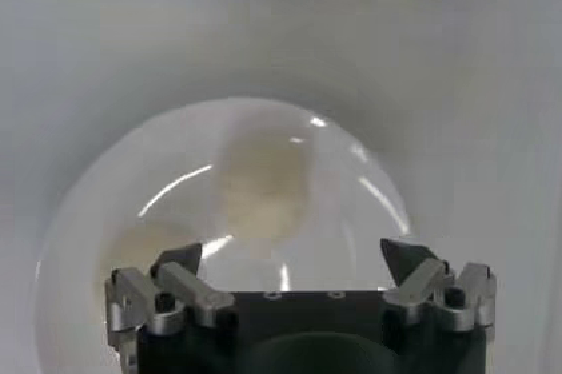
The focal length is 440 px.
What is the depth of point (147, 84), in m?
0.35
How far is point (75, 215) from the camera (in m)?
0.32
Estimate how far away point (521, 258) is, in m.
0.46
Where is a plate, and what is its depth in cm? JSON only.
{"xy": [239, 174], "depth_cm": 36.4}
